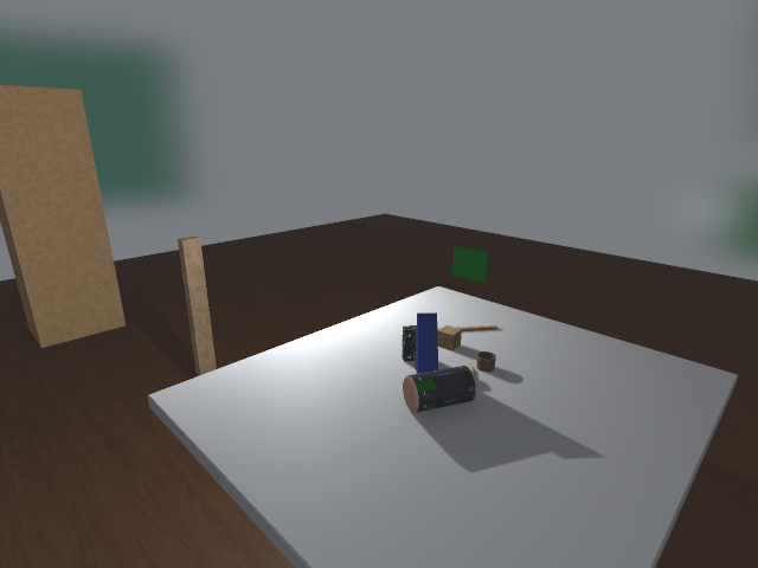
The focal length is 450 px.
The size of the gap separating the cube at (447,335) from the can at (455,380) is 6.4 inches.
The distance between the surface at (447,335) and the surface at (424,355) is 5.2 inches.
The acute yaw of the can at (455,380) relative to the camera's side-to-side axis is 19 deg.
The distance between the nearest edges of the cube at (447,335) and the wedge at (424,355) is 3.5 inches.
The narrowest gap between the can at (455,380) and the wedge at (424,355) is 2.1 inches.
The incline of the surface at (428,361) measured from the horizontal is 69 deg.
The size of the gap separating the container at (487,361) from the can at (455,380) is 3.7 inches.
